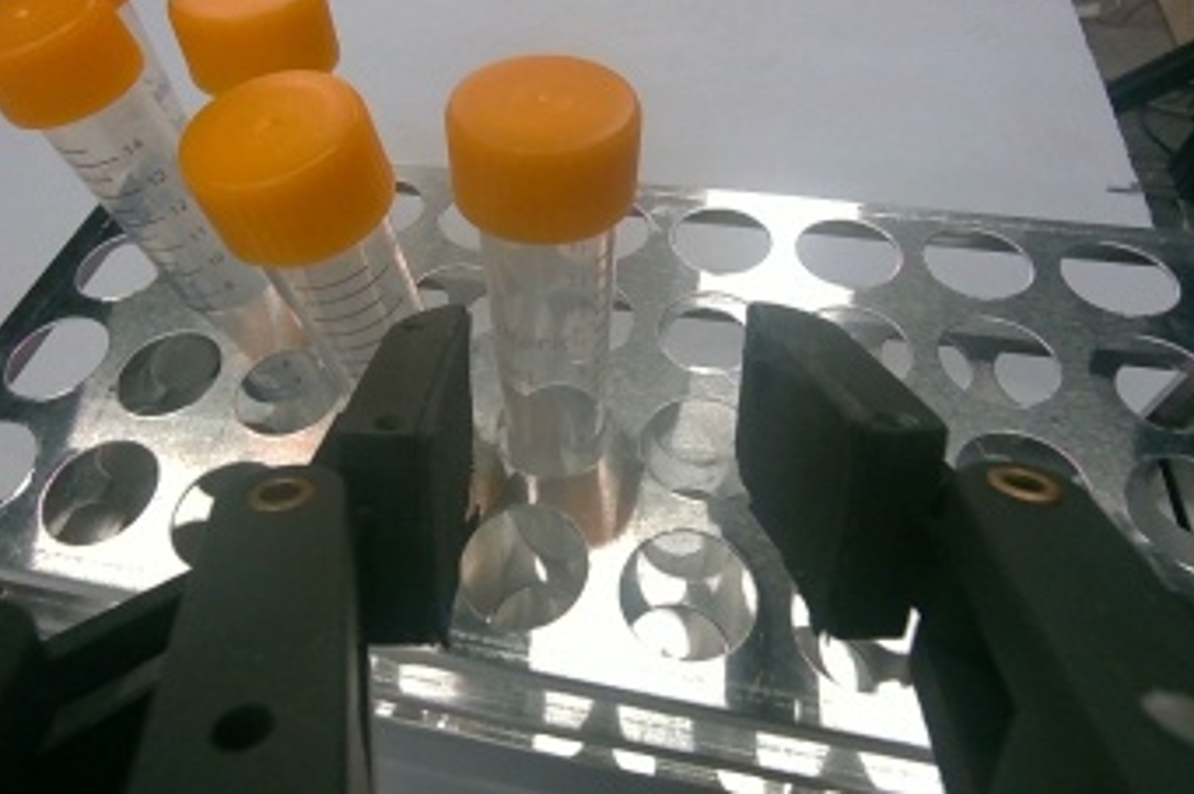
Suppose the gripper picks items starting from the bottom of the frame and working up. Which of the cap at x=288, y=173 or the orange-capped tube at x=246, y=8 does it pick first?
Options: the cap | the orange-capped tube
the cap

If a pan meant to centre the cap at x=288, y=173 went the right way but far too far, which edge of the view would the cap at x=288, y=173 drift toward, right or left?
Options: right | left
right

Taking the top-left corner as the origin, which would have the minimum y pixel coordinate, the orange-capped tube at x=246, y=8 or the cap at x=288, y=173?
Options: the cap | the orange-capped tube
the orange-capped tube

